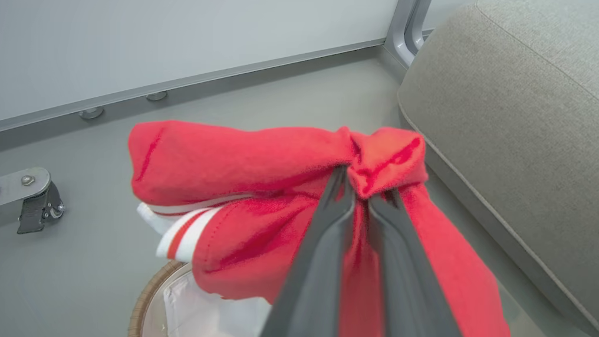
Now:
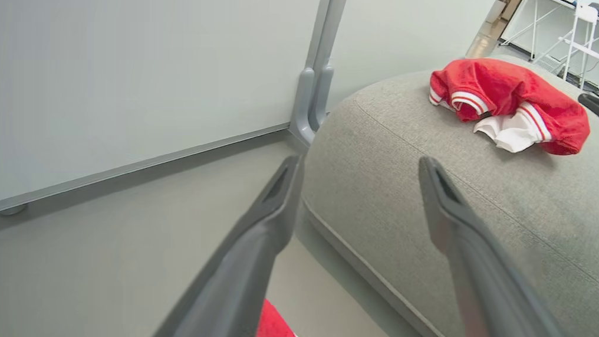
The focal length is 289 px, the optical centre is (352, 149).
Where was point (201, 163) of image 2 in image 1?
[301, 73]
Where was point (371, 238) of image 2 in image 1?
[472, 152]
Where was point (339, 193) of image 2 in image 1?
[444, 105]
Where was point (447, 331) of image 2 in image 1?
[538, 249]
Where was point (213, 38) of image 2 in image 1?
out of view
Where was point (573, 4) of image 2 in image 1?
out of view
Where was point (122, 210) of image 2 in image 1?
[240, 107]
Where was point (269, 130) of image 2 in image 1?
[365, 44]
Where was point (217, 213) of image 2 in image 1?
[317, 119]
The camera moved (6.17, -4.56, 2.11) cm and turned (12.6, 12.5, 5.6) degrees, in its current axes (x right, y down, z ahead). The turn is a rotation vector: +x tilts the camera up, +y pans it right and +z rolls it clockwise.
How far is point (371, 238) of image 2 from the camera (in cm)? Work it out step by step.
Match in image 1: (472, 152)
Lens distortion: small
With the camera's turn undone = (472, 152) rotated by (-12.6, -12.5, -5.6) degrees = (408, 206)
Shift in x = 408 - 371 = 37 px
Pixels from centre = 408 - 352 = 56 px
Depth = (focal length * move right - pixels from centre * move ahead) / shift = (289 * 6.17 - 56 * 2.11) / 37 = (1783.13 - 118.16) / 37 = 1664.97 / 37 = 45.0 cm
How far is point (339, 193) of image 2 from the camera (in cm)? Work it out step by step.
Match in image 1: (444, 105)
Lens distortion: small
With the camera's turn undone = (444, 105) rotated by (-12.6, -12.5, -5.6) degrees = (376, 164)
Shift in x = 376 - 339 = 37 px
Pixels from centre = 376 - 352 = 24 px
Depth = (focal length * move right - pixels from centre * move ahead) / shift = (289 * 6.17 - 24 * 2.11) / 37 = (1783.13 - 50.64) / 37 = 1732.49 / 37 = 46.8 cm
